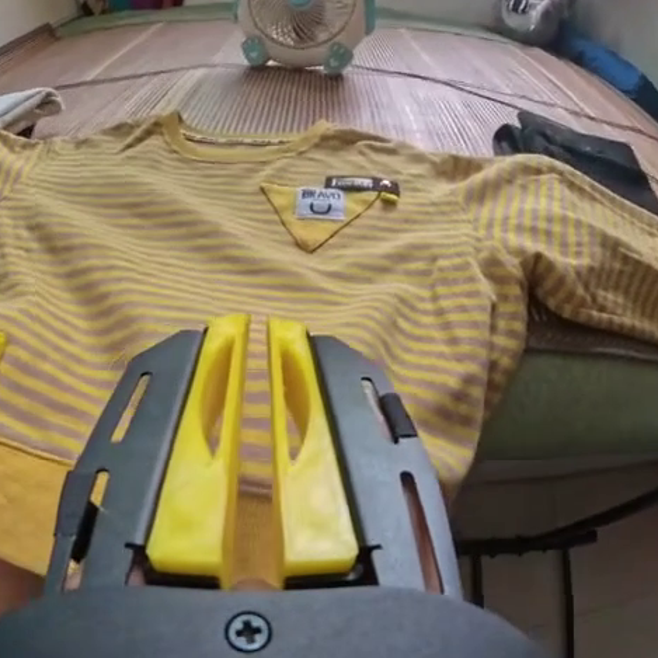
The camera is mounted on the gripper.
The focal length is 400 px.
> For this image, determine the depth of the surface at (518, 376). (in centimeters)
35.5 centimeters.
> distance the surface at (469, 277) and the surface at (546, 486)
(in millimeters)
701 millimeters.
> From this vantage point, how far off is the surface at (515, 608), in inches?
24.6 inches.
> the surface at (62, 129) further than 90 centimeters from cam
No.
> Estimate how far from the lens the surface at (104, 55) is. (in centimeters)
86.3 centimeters.
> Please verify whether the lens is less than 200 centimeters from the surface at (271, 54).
Yes.
